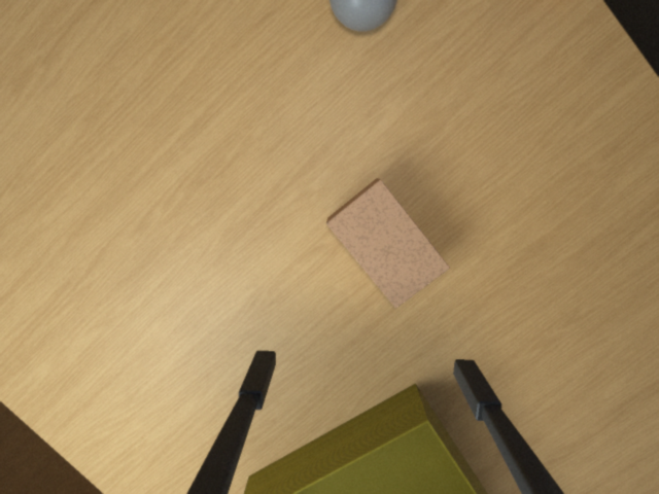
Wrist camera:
Question: Camera distance of the box at [386, 243]? Answer in centimeters. Just the number.
Answer: 43.8

Question: Less than 84 centimetres from the camera: is that where the surface at [220, 232] is?
Answer: yes

Question: distance camera the surface at [116, 279]
Answer in centimeters. Just the number.
Answer: 50.9

Question: Please tell me whether the surface at [408, 435] or the surface at [515, 14] is farther from the camera.
Answer: surface at [408, 435]

Question: Which lies at the greater depth: the surface at [358, 493] or the surface at [637, 163]?
Answer: surface at [358, 493]

Question: What's the camera's distance to the surface at [210, 25]? Answer in centimeters. Just the number.
Answer: 44.9

